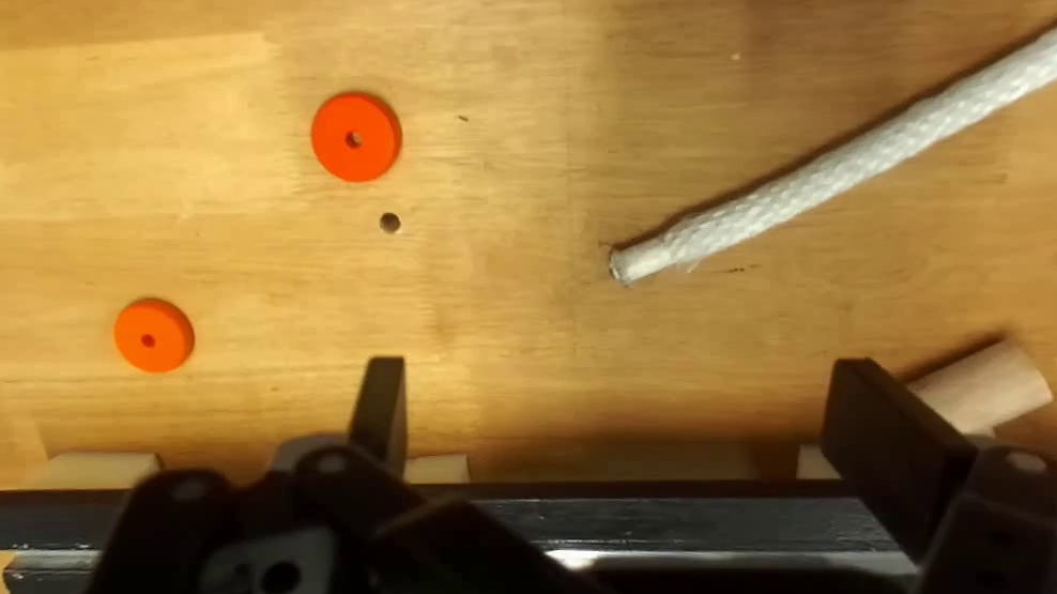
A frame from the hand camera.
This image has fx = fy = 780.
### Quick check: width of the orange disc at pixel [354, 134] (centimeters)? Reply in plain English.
The orange disc at pixel [354, 134] is approximately 3.8 centimeters in width.

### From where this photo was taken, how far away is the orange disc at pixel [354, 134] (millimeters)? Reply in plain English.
From the viewpoint of this photo, the orange disc at pixel [354, 134] is 333 millimeters away.

